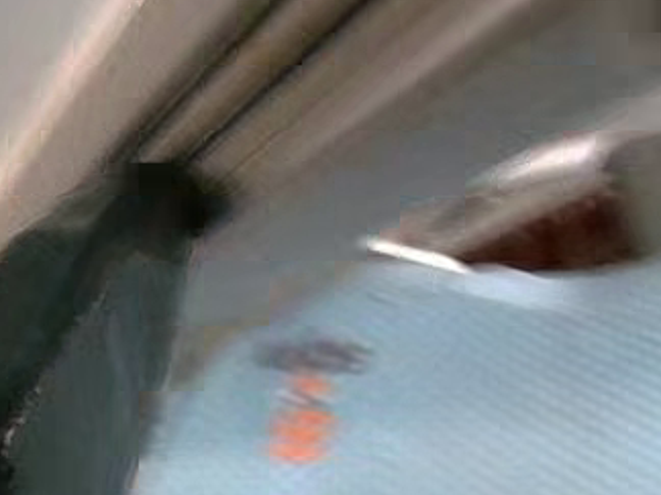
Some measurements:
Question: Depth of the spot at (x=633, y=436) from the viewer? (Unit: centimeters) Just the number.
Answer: 34.4

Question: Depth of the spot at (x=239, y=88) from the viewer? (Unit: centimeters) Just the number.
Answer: 8.9

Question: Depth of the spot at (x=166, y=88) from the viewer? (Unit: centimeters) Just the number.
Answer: 10.0

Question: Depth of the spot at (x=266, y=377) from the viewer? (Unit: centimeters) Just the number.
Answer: 40.9

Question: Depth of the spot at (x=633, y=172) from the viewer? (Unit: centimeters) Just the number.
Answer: 48.2

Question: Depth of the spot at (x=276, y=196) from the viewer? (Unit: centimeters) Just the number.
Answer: 9.5

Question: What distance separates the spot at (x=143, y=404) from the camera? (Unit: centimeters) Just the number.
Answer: 8.7

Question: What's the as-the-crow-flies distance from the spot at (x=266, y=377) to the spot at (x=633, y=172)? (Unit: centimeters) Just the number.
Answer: 24.6

